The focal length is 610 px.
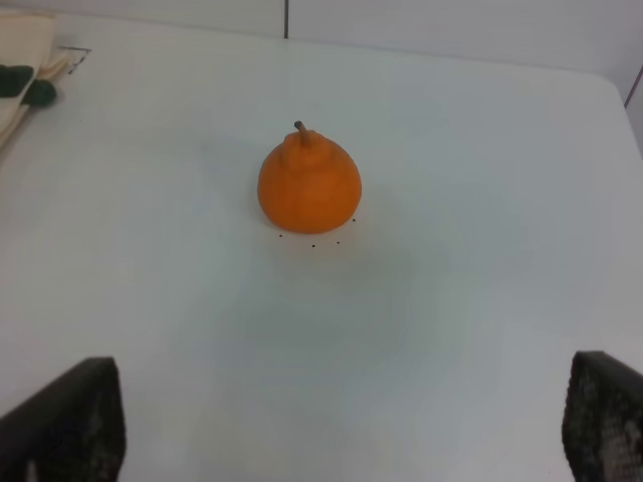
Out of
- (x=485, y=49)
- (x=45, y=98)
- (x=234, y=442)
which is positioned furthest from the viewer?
(x=485, y=49)

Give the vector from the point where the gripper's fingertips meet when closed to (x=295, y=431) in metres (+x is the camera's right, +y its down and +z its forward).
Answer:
(-0.020, 0.091, 0.272)

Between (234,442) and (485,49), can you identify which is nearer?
(234,442)

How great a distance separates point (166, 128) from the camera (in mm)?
593

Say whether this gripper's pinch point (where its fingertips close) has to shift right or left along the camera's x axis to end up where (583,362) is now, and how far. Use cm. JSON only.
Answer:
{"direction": "right", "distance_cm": 4.6}

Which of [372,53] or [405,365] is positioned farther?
[372,53]

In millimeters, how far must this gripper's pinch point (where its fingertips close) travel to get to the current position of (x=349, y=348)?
320

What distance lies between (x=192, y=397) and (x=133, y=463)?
5.3 centimetres

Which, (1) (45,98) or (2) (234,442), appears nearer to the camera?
(2) (234,442)

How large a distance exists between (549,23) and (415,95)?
166 millimetres

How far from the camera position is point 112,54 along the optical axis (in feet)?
2.212

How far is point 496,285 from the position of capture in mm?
481

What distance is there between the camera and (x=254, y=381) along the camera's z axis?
0.415 metres

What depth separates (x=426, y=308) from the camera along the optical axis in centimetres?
46.3

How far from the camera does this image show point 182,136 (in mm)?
586

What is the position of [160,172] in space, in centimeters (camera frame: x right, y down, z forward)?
(-14.6, -6.3, 55.0)

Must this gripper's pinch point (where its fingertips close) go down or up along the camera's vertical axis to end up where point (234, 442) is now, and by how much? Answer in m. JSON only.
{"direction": "down", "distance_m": 0.096}

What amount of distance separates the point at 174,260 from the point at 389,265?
0.170m

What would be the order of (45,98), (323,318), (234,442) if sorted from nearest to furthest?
(234,442), (323,318), (45,98)

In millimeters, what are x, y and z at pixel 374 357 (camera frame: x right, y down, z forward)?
(36, 82, 432)

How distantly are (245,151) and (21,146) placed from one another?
0.667ft

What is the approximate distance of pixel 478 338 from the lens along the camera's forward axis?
44.7 cm

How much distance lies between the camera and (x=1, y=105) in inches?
22.53

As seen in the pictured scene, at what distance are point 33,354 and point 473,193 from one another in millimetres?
377

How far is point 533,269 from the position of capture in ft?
1.621

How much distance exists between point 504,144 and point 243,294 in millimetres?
307

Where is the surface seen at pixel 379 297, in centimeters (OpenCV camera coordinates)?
(4.3, 4.3, 46.8)
